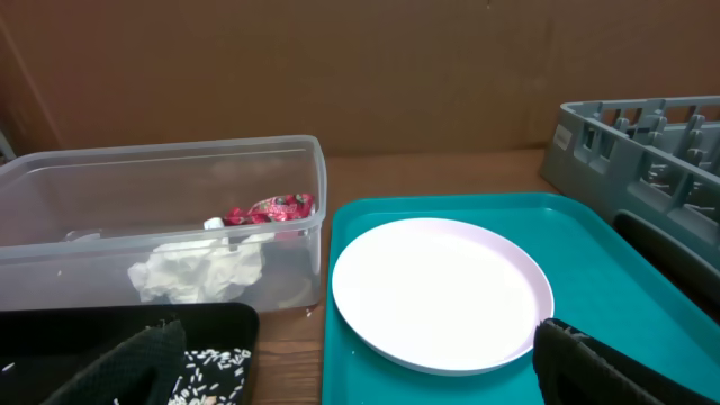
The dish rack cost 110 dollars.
Query: Range to the spot located at (339, 68)?
Result: Approx. 549mm.
Query: Camera-to-tray located at (596, 241) range?
Result: Approx. 397mm.
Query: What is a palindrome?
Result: A palindrome is a word or phrase that reads the same forwards and backwards.
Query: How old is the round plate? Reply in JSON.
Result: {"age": null, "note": "can't tell from the photo"}
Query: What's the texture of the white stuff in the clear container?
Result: It looks crumpled and wrinkled.
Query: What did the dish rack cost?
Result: 110 dollars
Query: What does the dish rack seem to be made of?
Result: It seems to be made of plastic.
